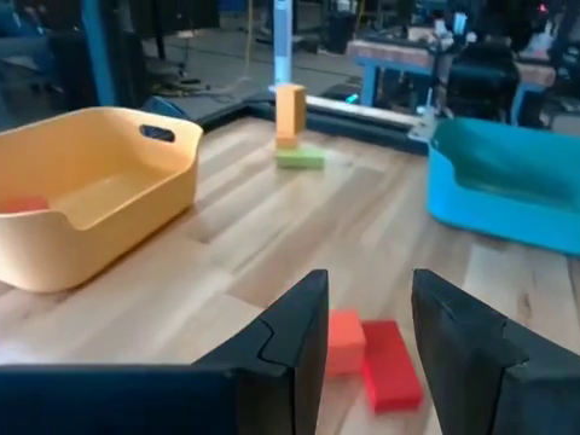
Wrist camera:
Prompt: Which lies at the greater depth: the orange block @ (344, 328) or the orange tray?
Response: Farther: the orange tray

Prompt: whats closer to the camera the red block @ (390, 380) or the green block @ (302, 157)
Response: Pretty sure it's the red block.

Prompt: Determine whether the red block @ (390, 380) is narrower than 2 centimetres. Yes or no?
Response: no

Prompt: How long is it, the red block @ (390, 380)?
Response: Estimated 5.9 centimetres.

